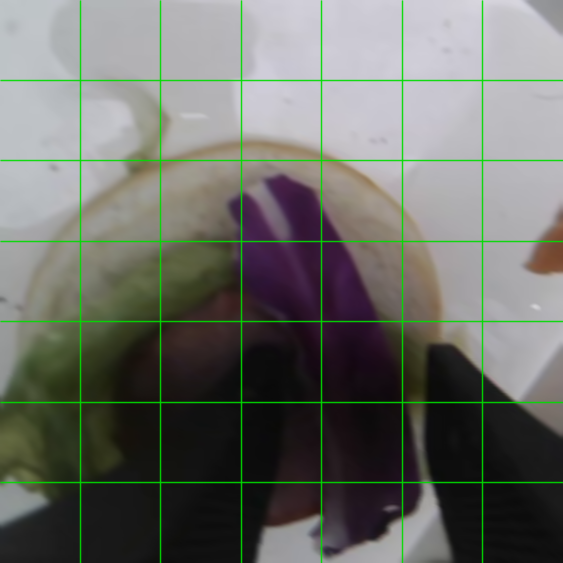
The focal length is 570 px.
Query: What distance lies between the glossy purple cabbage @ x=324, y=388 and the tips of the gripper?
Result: 0.5 inches
